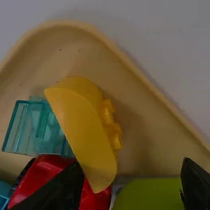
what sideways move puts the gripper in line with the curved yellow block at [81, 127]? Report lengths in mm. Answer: 25 to the left
